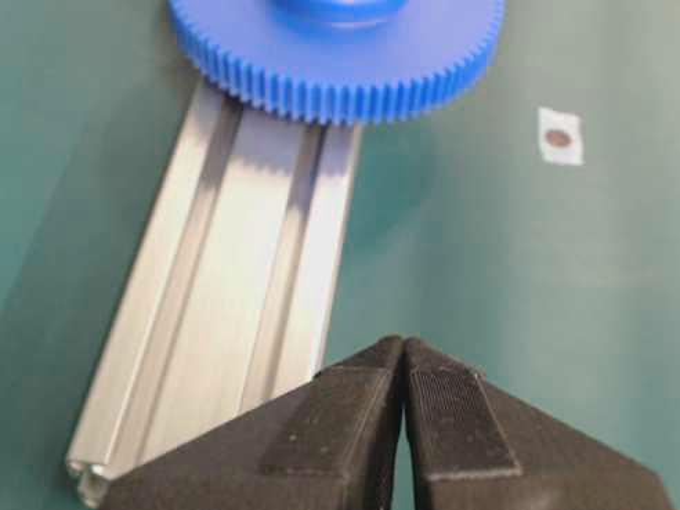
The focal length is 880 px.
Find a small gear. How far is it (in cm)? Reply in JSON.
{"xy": [340, 61], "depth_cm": 31.7}
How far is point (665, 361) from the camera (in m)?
0.329
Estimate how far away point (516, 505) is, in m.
0.091
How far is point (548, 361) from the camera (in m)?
0.322
